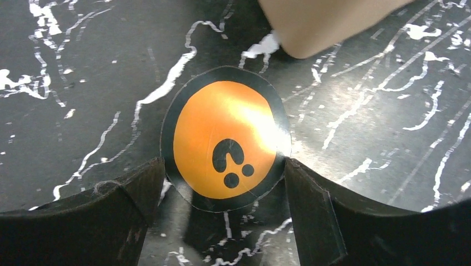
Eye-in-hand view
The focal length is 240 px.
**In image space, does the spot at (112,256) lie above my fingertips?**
no

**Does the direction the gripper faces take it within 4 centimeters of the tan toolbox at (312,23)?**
no

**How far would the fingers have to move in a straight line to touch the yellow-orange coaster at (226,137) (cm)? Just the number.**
1.7

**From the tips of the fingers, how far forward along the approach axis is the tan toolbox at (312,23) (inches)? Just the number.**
0.7

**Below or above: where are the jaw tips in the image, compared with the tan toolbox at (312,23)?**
below

